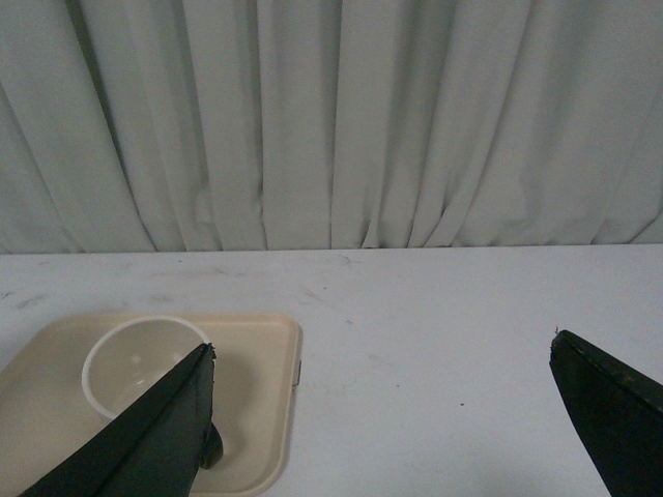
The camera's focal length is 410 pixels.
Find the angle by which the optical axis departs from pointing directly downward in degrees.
60 degrees
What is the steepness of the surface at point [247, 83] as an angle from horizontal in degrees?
84 degrees
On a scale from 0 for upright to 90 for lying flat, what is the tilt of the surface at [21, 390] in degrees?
89 degrees
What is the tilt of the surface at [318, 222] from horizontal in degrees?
76 degrees
